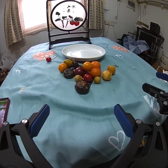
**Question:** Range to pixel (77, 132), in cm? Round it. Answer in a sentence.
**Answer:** Along the camera's viewing axis, pixel (77, 132) is 15 centimeters out.

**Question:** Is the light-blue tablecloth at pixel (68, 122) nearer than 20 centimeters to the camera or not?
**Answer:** Yes

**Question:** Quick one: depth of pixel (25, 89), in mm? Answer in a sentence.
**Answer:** The distance from the camera to pixel (25, 89) is 240 millimeters.

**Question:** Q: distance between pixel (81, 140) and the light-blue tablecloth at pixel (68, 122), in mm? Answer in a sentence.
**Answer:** The straight-line distance between pixel (81, 140) and the light-blue tablecloth at pixel (68, 122) is 52 millimeters.

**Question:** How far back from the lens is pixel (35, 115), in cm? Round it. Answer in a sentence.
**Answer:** The range from the camera to pixel (35, 115) is 7 centimeters.

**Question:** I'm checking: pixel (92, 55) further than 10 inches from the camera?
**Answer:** Yes

